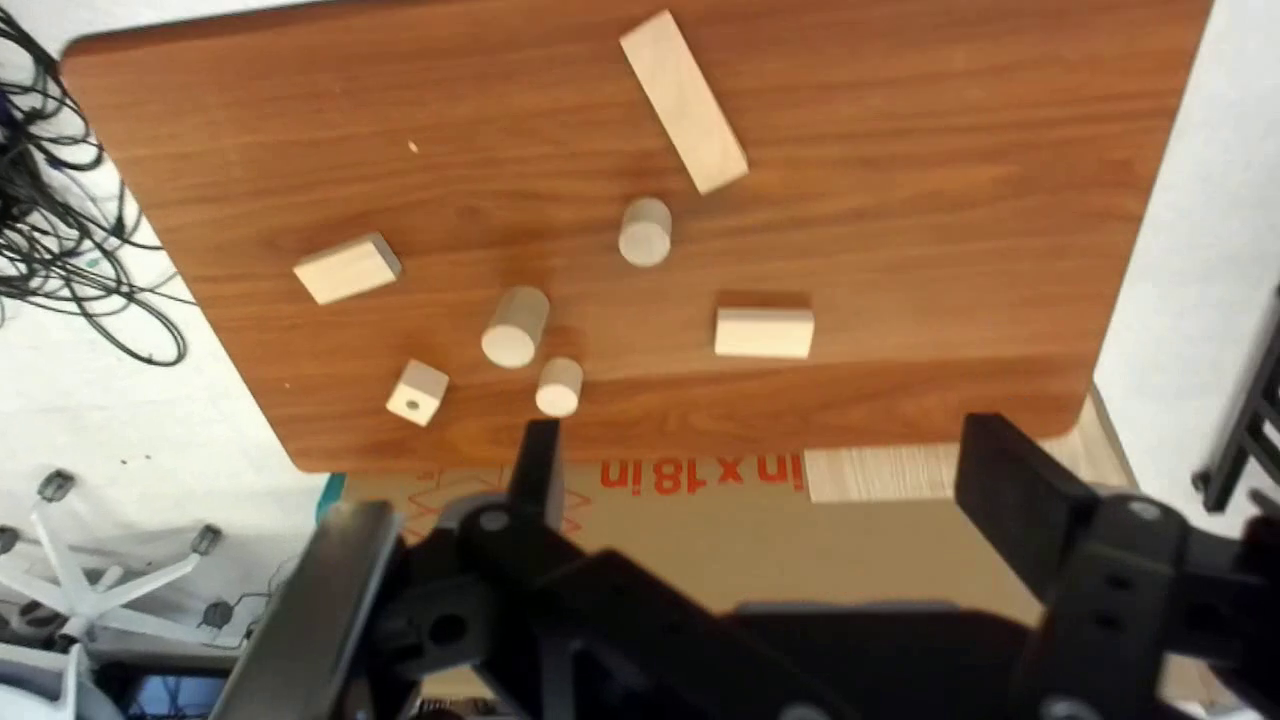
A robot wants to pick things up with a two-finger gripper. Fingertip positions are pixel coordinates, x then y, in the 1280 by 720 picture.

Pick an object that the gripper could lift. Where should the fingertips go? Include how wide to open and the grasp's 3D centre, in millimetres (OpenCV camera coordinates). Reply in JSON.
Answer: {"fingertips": [[606, 217], [689, 230]], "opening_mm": 49, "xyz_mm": [4, -82, 432]}

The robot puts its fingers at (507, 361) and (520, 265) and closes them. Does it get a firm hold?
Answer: Yes

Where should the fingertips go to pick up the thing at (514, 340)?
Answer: [[478, 302], [559, 331]]

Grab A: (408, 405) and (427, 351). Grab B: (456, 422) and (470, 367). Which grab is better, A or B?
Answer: A

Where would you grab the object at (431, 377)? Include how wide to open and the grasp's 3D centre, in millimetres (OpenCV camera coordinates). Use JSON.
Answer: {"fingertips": [[389, 365], [456, 397]], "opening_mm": 52, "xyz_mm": [-157, 14, 528]}

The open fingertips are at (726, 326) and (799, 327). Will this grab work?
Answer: No

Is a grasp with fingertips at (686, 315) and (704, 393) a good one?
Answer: No

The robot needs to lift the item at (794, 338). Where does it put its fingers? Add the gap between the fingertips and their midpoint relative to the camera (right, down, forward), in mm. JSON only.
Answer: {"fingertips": [[752, 370], [774, 280]], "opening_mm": 74, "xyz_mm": [79, -23, 478]}

